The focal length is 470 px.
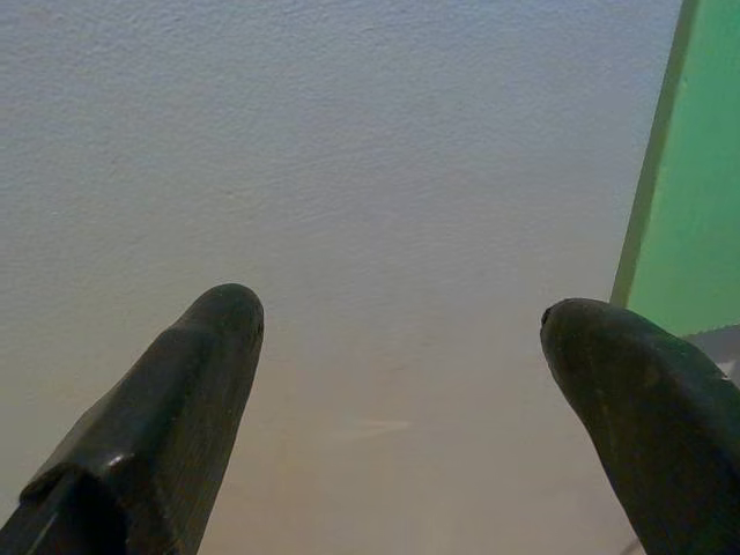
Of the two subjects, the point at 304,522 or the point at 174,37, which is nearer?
the point at 174,37

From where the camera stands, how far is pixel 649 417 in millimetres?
68

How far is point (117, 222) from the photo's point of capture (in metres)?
0.21

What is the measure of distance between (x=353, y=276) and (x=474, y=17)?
0.14 m

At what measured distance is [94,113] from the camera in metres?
0.18

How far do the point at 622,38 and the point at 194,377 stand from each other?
23.5 cm

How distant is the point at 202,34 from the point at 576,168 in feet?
0.62

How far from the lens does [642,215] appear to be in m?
0.26

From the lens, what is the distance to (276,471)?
0.32 meters

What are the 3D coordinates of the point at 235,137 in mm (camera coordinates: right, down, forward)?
(-59, -60, 201)

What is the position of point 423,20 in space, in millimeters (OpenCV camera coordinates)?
(20, -106, 194)

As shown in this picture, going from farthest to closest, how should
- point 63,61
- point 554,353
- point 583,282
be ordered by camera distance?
point 583,282
point 63,61
point 554,353

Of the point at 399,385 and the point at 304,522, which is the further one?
the point at 304,522

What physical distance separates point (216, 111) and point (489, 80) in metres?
0.12

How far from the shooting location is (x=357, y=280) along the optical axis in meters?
0.26

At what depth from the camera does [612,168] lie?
0.814ft

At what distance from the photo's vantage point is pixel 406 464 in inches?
13.91

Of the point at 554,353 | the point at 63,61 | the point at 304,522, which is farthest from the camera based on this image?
the point at 304,522

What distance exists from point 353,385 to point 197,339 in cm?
23.6

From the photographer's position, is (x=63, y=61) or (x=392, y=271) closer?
(x=63, y=61)

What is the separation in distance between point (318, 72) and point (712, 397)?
180 millimetres

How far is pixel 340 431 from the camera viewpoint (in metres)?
0.32

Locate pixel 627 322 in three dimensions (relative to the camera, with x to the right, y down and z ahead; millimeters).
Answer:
(42, 8, 79)
